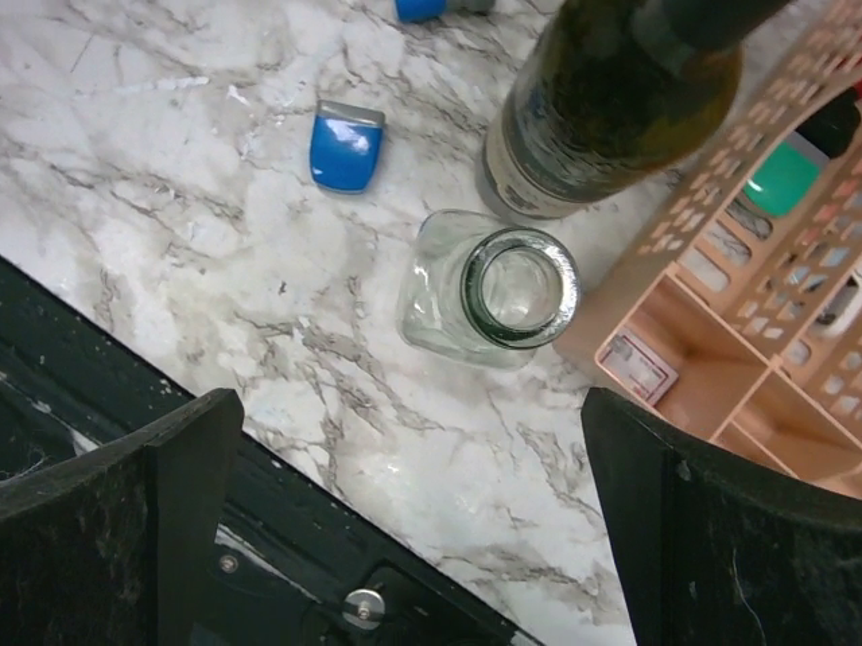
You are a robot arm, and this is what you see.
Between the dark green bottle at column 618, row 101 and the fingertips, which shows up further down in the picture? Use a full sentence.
In the picture, the fingertips appear further down.
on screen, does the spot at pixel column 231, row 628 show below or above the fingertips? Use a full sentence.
In the image, the spot at pixel column 231, row 628 is below the fingertips.
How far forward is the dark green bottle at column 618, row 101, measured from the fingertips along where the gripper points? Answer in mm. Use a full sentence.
The fingertips would draw even with the dark green bottle at column 618, row 101 after a forward move of 99 millimeters.
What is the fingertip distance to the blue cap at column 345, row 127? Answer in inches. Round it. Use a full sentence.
Measured at the fingertips, my distance to the blue cap at column 345, row 127 is 10 inches.
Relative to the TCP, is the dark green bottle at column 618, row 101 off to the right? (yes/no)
Yes.
